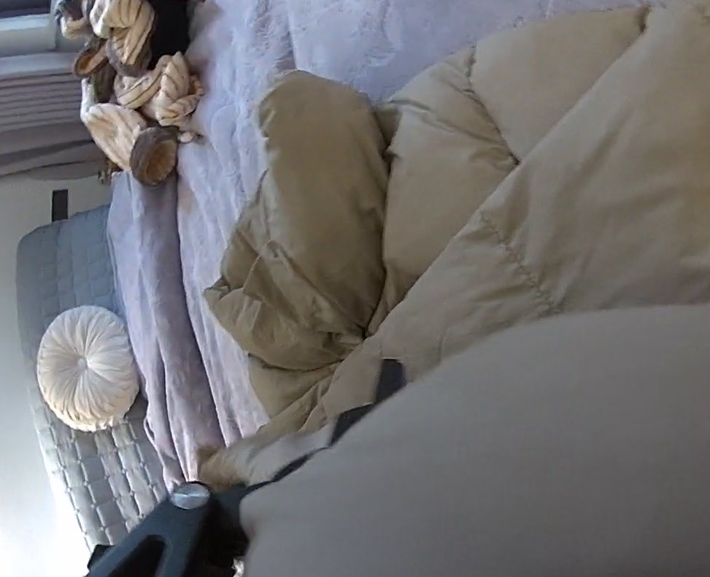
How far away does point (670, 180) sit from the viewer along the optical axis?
0.308 ft

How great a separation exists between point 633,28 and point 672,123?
46mm

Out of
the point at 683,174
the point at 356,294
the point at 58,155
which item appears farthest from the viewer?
the point at 58,155

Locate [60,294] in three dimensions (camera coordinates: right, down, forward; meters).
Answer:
(-1.089, 0.042, 1.374)

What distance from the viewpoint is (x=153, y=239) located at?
0.79m

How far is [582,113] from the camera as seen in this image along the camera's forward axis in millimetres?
113

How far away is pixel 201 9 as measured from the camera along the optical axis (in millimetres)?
549

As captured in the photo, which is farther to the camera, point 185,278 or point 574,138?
point 185,278

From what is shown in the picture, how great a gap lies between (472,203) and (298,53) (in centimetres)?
25.2

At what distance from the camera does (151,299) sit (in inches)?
31.54

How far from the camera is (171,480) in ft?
3.19

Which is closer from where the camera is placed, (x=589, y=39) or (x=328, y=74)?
(x=589, y=39)

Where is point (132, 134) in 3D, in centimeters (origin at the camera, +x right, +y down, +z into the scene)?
(-41.8, -26.7, 71.0)

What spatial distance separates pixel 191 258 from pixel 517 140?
0.69 meters

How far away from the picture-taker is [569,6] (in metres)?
0.14

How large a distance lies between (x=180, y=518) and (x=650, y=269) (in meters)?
0.13

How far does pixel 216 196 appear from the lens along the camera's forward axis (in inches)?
22.44

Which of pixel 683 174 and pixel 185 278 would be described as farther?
pixel 185 278

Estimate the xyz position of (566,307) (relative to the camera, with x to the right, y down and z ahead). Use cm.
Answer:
(6.6, 0.7, 12.8)

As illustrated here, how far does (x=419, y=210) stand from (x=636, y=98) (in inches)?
4.30

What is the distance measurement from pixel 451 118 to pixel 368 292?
12.0 cm

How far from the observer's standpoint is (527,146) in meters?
0.14

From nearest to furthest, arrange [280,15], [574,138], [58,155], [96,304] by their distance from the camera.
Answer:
1. [574,138]
2. [280,15]
3. [96,304]
4. [58,155]
